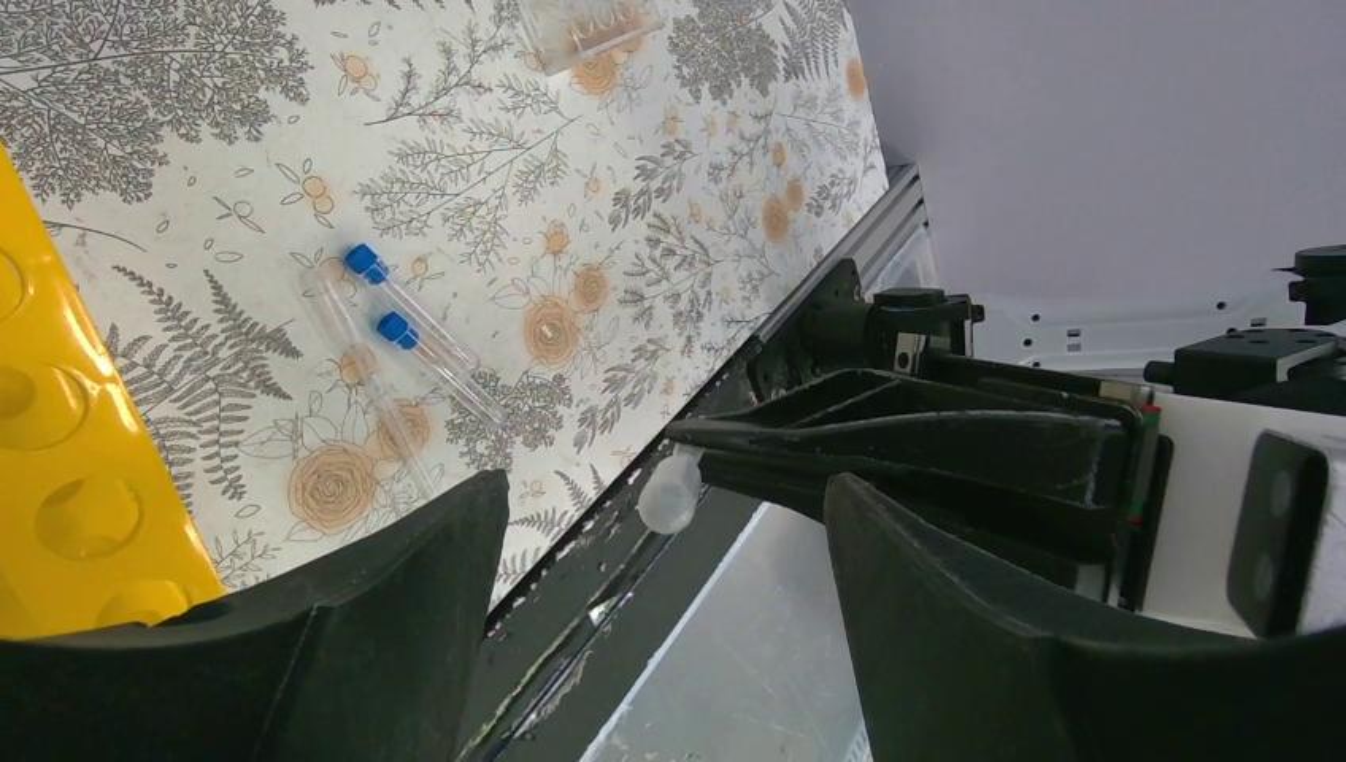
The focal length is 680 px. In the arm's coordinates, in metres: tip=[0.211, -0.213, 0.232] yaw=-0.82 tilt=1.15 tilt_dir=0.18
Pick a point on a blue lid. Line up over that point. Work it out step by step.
Blue lid: at (367, 265)
Going straight down, the gripper lands at: (278, 433)
Error right in the image ≈ 0.031 m
Error up in the image ≈ 0.075 m
Image right, in the arm's axes = (cos(yaw), sin(yaw)) = (cos(-0.82), sin(-0.82)) = (0.682, -0.731)
Image up, in the arm's axes = (-sin(yaw), cos(yaw)) = (0.731, 0.682)
Move = error right · image right + error up · image up = 0.031 · (0.682, -0.731) + 0.075 · (0.731, 0.682) = (0.076, 0.028) m
Goal = tip + move = (0.211, -0.213) + (0.076, 0.028) = (0.287, -0.185) m
Distance to move = √(0.076² + 0.028²) = 0.081 m
Lined up before the move (within 0.02 m)? 0.081 ≥ 0.02, so no
